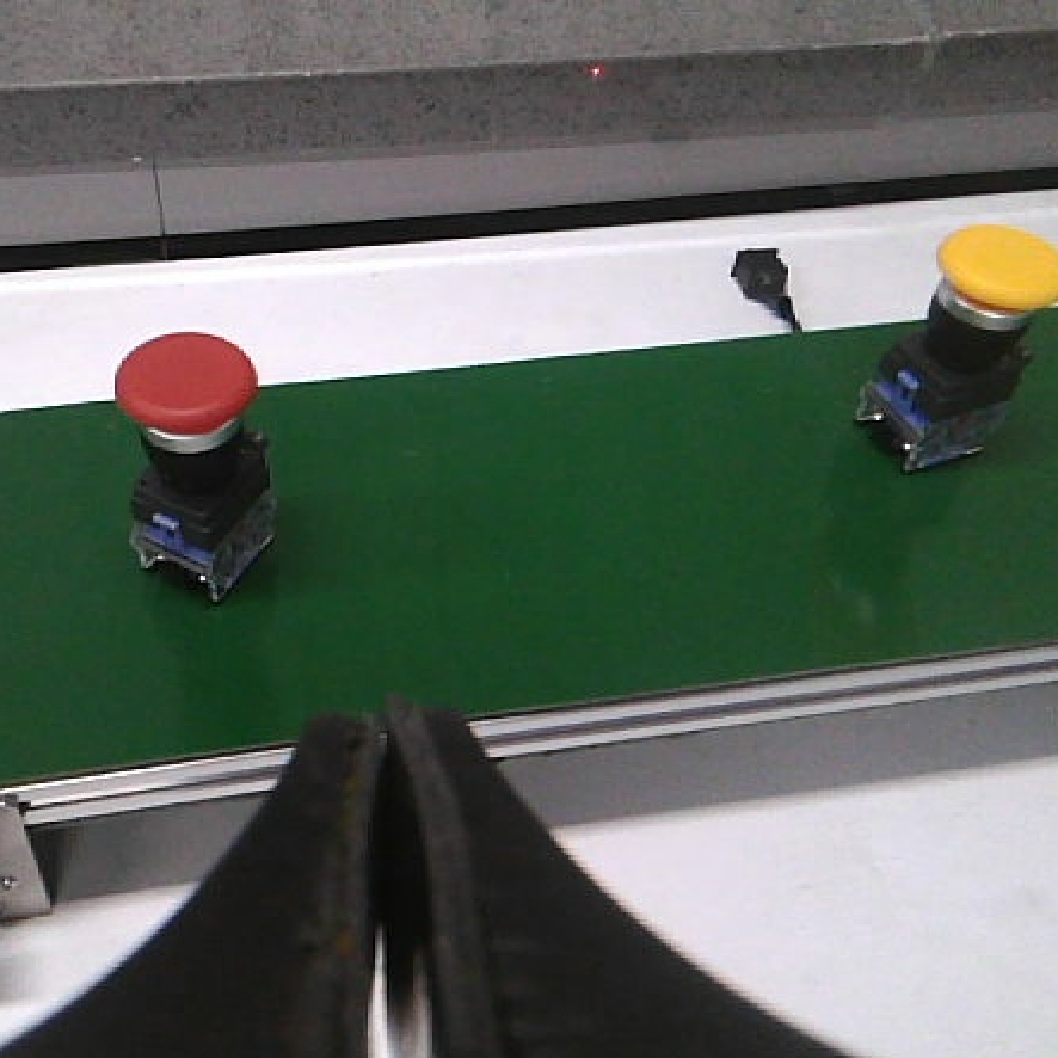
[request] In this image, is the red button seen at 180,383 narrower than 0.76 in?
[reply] No
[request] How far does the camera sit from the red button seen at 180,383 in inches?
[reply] 12 in
